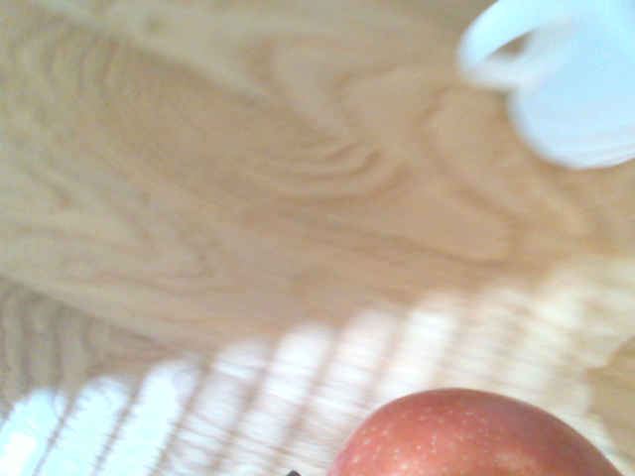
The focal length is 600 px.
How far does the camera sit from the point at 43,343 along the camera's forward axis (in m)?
0.210

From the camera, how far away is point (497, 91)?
216 millimetres

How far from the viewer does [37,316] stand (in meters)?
0.210

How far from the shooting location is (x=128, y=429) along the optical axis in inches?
8.18

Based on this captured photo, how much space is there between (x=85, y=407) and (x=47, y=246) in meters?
0.057

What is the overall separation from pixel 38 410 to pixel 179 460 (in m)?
0.052

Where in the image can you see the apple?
(475, 436)

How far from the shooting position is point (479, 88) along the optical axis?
21.5 centimetres

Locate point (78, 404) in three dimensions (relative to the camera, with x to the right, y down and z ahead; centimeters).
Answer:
(-8.2, 5.9, 20.9)

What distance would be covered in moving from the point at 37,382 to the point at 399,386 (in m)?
0.125

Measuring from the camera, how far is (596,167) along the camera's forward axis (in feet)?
0.700

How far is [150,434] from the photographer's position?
20.7 centimetres

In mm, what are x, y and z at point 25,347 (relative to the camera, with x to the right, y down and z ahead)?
(-101, 40, 210)

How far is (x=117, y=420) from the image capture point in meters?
0.208

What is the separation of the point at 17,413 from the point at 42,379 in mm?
14
